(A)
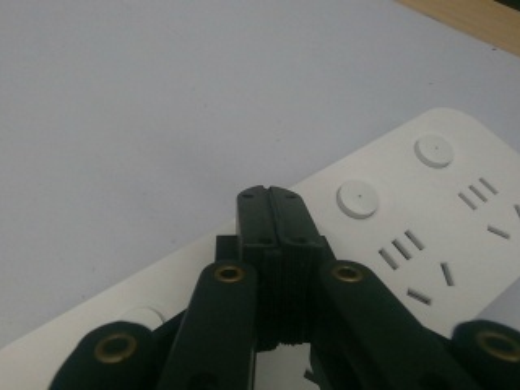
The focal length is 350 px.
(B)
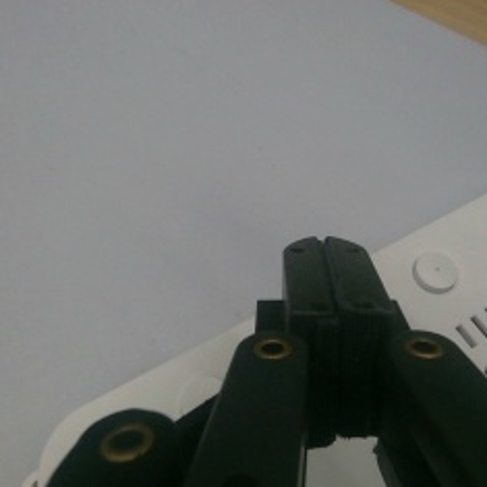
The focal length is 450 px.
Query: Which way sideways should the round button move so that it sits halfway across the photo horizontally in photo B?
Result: left
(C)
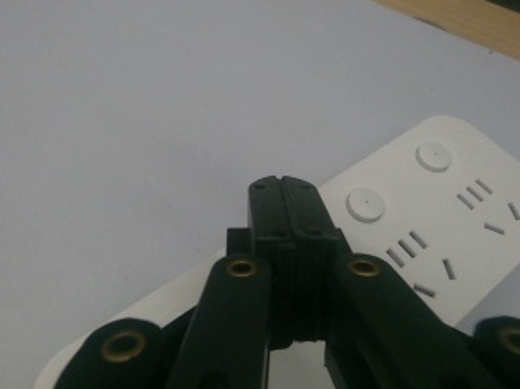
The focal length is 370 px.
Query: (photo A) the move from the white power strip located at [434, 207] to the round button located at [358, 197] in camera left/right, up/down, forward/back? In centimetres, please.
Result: 2.8 to the left; 0.4 up; 0.3 back
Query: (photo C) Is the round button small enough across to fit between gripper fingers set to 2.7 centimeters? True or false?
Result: True.
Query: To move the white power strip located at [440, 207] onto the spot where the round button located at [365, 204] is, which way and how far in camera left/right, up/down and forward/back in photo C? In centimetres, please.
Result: 3.1 to the left; 0.2 up; 0.3 back
